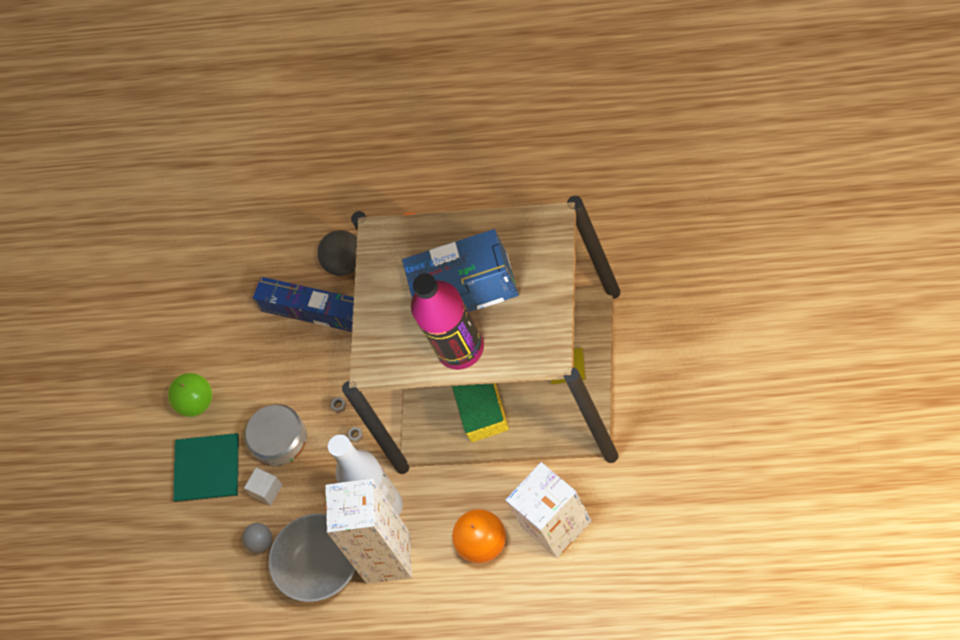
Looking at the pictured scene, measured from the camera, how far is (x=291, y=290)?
427.7 cm

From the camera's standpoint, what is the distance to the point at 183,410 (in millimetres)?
4243

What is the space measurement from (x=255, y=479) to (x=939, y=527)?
3.134 feet

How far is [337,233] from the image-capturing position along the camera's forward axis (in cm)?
428.3

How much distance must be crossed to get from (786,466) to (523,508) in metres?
0.370

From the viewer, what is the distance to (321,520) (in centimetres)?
414.4

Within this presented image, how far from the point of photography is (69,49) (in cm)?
459.2

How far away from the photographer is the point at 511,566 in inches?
160.63

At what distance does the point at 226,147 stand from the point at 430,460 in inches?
24.68

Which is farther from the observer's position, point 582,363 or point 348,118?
point 348,118

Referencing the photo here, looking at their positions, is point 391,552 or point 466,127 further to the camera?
point 466,127

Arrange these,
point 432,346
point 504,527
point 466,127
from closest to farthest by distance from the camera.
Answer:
point 432,346, point 504,527, point 466,127

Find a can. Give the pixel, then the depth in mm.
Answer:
(275,434), 4203 mm

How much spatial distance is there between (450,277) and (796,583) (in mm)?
628

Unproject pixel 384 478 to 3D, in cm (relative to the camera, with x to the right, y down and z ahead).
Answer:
(-13.1, 21.7, 406.2)

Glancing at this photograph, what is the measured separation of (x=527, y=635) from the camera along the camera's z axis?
403.4 cm

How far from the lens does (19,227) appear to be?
4.480 metres

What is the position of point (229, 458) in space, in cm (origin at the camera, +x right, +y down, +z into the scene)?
(-35.7, 19.7, 423.5)
